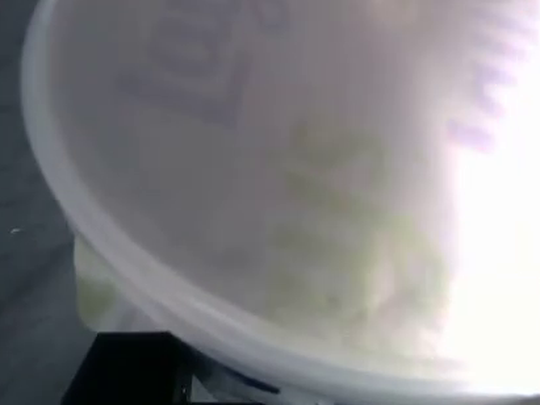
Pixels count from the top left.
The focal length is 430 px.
<question>Tell me how much more distant pixel x=4, y=375 is than pixel x=3, y=17. In millimetres, please.</question>
<answer>78 mm</answer>
<question>How far into the scene is pixel x=53, y=278, counting from the camera, in millimetres?</question>
<answer>293 mm</answer>
<question>Would pixel x=70, y=343 be more than 730 mm from the camera in this shot? Write 1 for yes and 0 for no.</question>
<answer>0</answer>
<question>how far is pixel x=3, y=17 from pixel x=70, y=343 in real life
In millimetres, please.</question>
<answer>217 mm</answer>
